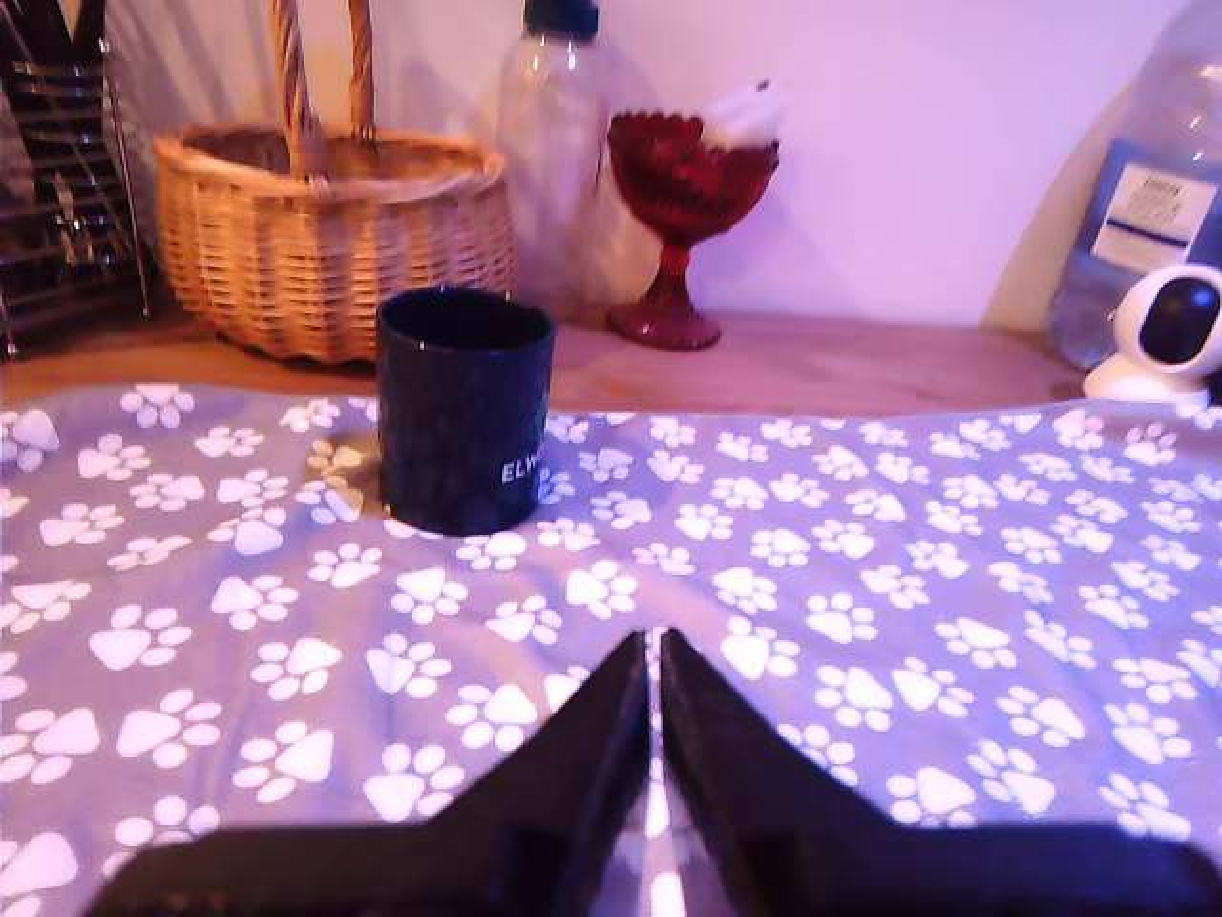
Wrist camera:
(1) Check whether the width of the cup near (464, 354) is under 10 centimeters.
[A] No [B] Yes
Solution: B
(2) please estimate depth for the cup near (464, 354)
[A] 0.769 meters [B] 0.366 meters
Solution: B
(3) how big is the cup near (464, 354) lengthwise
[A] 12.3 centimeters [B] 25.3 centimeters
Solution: A
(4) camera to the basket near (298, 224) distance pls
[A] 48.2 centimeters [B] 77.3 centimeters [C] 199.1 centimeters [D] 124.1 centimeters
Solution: A
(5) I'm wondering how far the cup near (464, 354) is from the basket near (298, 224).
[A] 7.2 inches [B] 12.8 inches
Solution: A
